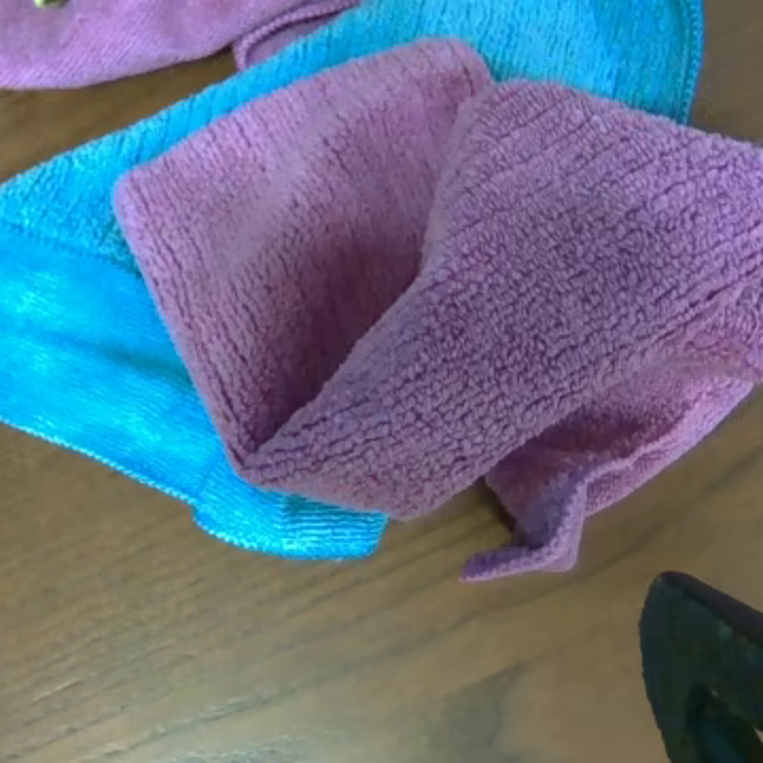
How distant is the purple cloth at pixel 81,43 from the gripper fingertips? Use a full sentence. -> The purple cloth at pixel 81,43 sits 233 millimetres from the gripper's fingertips.
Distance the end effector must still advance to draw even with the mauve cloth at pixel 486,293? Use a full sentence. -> The approach-axis offset between the TCP and the mauve cloth at pixel 486,293 is 71 millimetres.
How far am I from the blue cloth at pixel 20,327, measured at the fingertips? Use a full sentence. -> The gap between the jaw tips and the blue cloth at pixel 20,327 is about 183 millimetres.
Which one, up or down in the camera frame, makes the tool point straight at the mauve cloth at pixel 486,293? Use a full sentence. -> Seen from the hand camera, aiming at the mauve cloth at pixel 486,293 calls for a shift up.
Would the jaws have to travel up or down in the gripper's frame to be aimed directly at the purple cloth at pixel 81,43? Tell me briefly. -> Move up.
